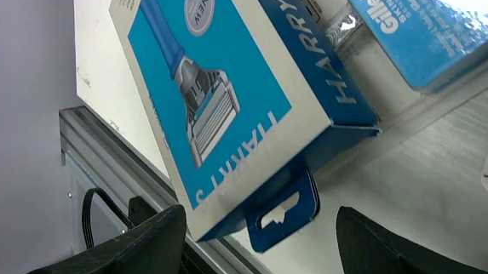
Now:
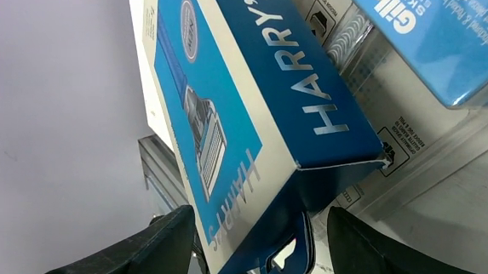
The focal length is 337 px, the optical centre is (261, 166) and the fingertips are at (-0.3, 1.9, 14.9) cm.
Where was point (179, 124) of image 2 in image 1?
[162, 94]
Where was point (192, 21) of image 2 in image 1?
out of view
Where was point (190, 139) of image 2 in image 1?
[179, 109]
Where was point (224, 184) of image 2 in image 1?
[228, 147]
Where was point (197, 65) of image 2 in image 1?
[205, 38]
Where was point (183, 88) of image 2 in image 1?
[177, 59]
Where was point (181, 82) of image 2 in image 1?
[174, 54]
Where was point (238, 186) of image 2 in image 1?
[251, 146]
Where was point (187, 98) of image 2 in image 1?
[182, 69]
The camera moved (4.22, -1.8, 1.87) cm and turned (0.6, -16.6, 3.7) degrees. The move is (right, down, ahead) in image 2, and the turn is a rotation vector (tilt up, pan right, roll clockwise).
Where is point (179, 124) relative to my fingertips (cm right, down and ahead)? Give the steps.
Same point in image 1: (162, 94)
Lens distortion: small
With the camera's turn undone = (162, 94) rotated by (-0.6, 16.6, -3.7) degrees = (258, 104)
Disparity in x = 258 - 179 = 79 px
Pixels from centre = 258 - 261 = -3 px
Depth = (focal length * move right - pixels from centre * move ahead) / disparity = (337 * 4.22 - (-3) * 1.87) / 79 = (1422.14 - (-5.61)) / 79 = 1427.75 / 79 = 18.1 cm
Right of the camera = (x - centre x) * depth / focal length = (179 - 261) * 18.1 / 337 = -4.4 cm
Down from the camera = (y - centre y) * depth / focal length = (124 - 166) * 18.1 / 337 = -2.3 cm
From the fingertips = (right, down, depth) - fingertips = (-4.4, -2.3, 18.1) - (-0.3, 1.9, 14.9) = (-4.1, -4.2, 3.2) cm
If I closed now, would that point be between the fingertips? no
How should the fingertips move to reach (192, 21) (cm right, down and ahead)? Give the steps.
Same point in image 1: out of view, so can't triangulate
Estimated depth ~ 14.3 cm
Right of the camera = (x - centre x) * depth / focal length = (192 - 261) * 14.3 / 337 = -2.9 cm
Down from the camera = (y - centre y) * depth / focal length = (21 - 166) * 14.3 / 337 = -6.2 cm
From the fingertips = (right, down, depth) - fingertips = (-2.9, -6.2, 14.3) - (-0.3, 1.9, 14.9) = (-2.6, -8.1, -0.6) cm
If I closed now, would that point be between the fingertips? no
